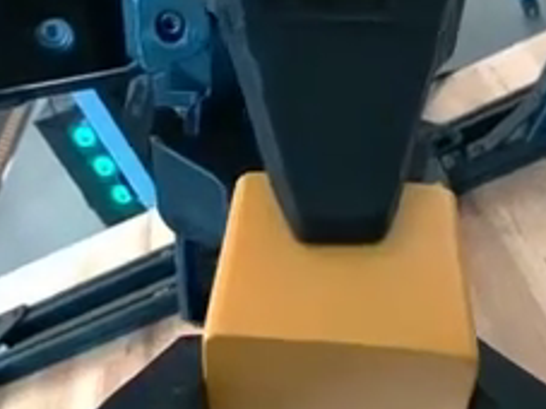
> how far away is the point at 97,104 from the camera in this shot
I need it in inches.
68.1 inches.
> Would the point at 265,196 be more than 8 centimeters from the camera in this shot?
Yep.
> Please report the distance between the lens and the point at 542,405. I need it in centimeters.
8.3 centimeters.
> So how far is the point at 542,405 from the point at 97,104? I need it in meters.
1.718 meters.
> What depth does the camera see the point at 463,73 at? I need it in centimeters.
72.2 centimeters.
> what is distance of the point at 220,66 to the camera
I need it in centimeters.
16.7 centimeters.
